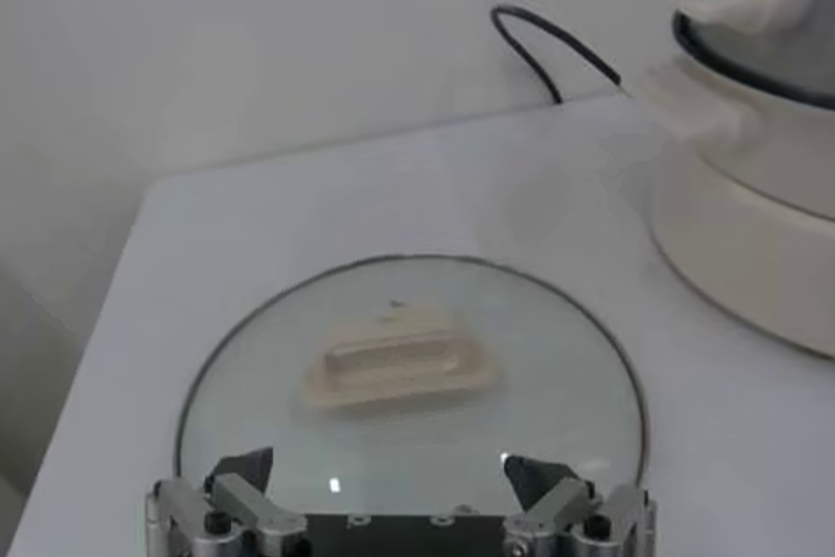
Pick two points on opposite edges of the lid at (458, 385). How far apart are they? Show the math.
Physical size: about 27.5 cm
Endpoints: (195, 385), (636, 385)
Size in the image = 636 - 195 = 441 px
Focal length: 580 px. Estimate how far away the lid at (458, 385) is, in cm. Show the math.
Distance from the camera = focal length * physical size / size in the image = 580 * 27.5 / 441 = 36.2 cm
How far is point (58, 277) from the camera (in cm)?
67.0
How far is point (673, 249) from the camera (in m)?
0.39
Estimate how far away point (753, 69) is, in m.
0.28
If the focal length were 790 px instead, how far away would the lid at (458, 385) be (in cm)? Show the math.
Distance from the camera = focal length * physical size / size in the image = 790 * 27.5 / 441 = 49.3 cm
